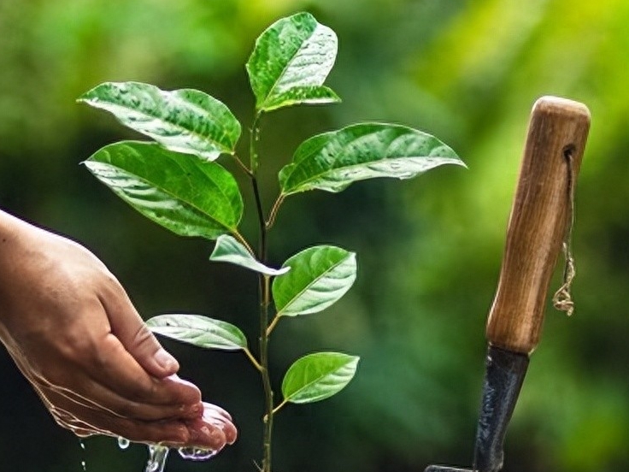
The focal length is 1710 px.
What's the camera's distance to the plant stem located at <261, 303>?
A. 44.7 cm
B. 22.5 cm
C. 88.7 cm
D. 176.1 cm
C. 88.7 cm
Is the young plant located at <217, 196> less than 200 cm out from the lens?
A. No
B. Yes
B. Yes
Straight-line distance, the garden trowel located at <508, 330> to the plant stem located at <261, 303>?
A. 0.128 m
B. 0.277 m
A. 0.128 m
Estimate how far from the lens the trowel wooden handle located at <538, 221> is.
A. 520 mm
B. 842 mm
B. 842 mm
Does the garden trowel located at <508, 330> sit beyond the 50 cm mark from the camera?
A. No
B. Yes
B. Yes
